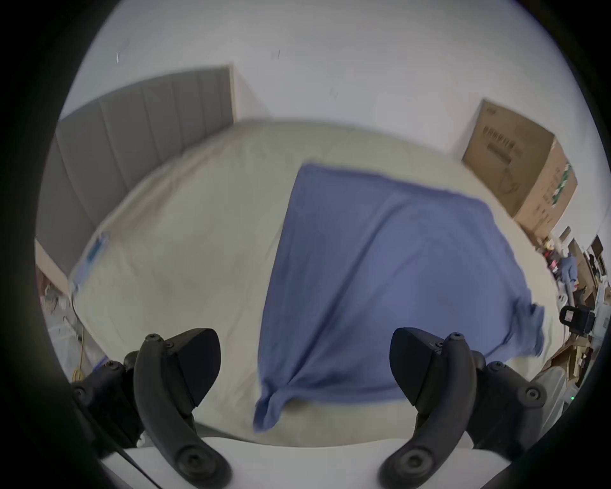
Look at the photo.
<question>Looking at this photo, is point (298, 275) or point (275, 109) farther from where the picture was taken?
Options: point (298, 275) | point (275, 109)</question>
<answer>point (275, 109)</answer>
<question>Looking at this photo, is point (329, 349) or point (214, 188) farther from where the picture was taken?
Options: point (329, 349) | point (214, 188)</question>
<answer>point (214, 188)</answer>
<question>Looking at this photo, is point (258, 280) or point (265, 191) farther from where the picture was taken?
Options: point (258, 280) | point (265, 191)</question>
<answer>point (265, 191)</answer>
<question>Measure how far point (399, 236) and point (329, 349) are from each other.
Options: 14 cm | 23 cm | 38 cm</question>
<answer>23 cm</answer>
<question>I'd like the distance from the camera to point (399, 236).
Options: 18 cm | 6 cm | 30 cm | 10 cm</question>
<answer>30 cm</answer>
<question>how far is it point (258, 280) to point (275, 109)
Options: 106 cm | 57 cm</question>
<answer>106 cm</answer>
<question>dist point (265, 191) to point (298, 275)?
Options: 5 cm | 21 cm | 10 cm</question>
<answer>21 cm</answer>
